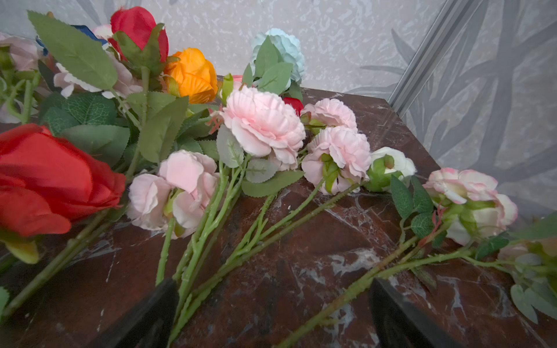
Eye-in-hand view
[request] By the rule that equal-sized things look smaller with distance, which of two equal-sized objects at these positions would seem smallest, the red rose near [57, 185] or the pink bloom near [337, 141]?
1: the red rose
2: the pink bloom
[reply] 2: the pink bloom
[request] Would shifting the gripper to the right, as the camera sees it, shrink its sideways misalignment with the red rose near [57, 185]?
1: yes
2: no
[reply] 2: no
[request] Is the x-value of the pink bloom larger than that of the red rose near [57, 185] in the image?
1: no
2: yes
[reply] 2: yes
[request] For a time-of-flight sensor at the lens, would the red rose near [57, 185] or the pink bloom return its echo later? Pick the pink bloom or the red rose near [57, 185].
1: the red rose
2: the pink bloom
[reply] 2: the pink bloom
